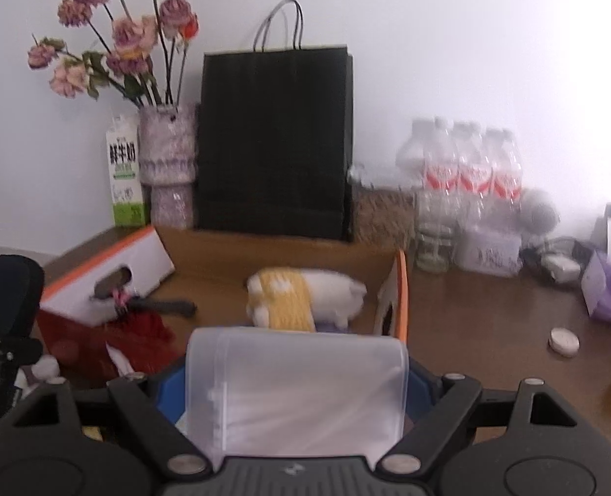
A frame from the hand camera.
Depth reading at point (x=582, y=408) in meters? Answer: 0.253 m
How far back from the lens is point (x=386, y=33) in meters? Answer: 0.559 m
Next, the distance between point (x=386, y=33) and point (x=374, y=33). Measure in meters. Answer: 0.022 m
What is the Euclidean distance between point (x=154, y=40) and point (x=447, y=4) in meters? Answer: 0.503 m
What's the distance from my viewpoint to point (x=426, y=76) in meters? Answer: 0.572 m
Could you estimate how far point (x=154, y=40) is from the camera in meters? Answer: 0.485 m
